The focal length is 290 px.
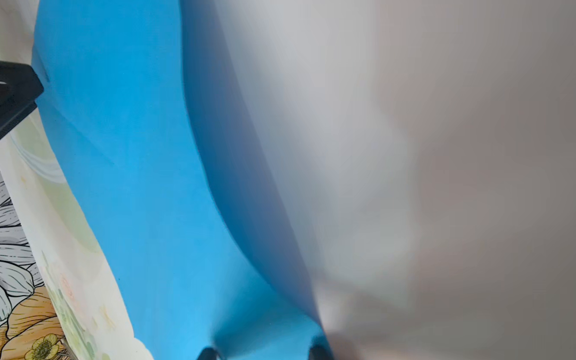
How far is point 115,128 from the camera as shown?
0.355 ft

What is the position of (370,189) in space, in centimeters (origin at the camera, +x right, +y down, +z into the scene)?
(1.7, 0.2, 6.4)

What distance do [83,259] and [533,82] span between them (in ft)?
1.002

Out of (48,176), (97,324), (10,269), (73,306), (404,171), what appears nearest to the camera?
(404,171)

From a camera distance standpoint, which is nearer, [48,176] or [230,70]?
[230,70]

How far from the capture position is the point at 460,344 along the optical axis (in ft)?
0.216

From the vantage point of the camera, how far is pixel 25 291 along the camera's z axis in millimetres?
498

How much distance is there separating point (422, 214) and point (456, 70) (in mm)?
25

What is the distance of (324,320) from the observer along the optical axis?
0.087 meters

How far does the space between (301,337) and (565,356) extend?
64 millimetres

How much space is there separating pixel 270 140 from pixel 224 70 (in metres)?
0.019

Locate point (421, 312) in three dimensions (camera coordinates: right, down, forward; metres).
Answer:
(0.030, 0.028, 0.068)

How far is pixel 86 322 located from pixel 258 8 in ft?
1.375

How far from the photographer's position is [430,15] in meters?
0.049

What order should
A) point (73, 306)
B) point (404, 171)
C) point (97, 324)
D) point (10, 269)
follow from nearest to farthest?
1. point (404, 171)
2. point (97, 324)
3. point (73, 306)
4. point (10, 269)

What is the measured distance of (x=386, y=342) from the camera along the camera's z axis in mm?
77

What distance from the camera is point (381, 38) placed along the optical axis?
0.174ft

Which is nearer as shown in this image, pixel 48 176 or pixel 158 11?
pixel 158 11

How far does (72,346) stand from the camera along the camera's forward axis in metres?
0.502

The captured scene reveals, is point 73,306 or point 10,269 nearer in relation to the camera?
point 73,306

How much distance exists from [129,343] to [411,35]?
292 mm

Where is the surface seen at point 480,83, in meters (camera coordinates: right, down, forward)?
(0.030, -0.014, 0.049)

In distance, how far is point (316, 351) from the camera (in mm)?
88
